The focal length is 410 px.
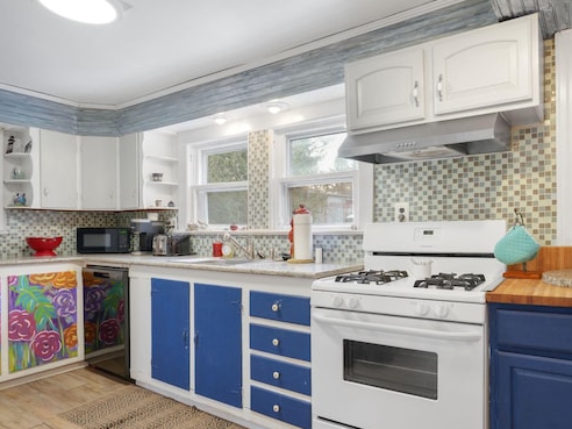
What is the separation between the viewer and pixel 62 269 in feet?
11.3

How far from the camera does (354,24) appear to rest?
8.11 ft

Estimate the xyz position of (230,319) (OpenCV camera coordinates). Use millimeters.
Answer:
(-326, 625, 2479)

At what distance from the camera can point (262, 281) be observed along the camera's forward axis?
2322mm

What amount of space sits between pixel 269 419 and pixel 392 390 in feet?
2.92

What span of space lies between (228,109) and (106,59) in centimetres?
92

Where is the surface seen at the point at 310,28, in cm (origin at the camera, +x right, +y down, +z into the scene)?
(16, -114, 252)

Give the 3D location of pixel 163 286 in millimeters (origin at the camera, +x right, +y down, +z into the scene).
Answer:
(-848, 501, 2916)

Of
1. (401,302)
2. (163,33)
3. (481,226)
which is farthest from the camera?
(163,33)

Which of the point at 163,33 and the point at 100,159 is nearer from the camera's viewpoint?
the point at 163,33

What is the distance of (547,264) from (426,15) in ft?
4.82

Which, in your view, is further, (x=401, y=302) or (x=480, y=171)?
(x=480, y=171)

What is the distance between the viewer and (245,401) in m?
2.40

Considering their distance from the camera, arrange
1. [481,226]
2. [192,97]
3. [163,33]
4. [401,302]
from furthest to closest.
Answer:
[192,97] → [163,33] → [481,226] → [401,302]

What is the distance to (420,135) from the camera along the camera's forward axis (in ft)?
6.40

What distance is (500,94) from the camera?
1773 mm

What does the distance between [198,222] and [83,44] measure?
164 cm

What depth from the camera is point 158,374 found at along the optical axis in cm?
295

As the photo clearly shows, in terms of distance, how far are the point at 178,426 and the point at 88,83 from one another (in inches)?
109

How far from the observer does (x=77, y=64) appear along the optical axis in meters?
3.15

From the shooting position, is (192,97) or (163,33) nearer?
(163,33)

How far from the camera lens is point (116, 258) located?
338cm

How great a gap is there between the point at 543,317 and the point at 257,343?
146cm
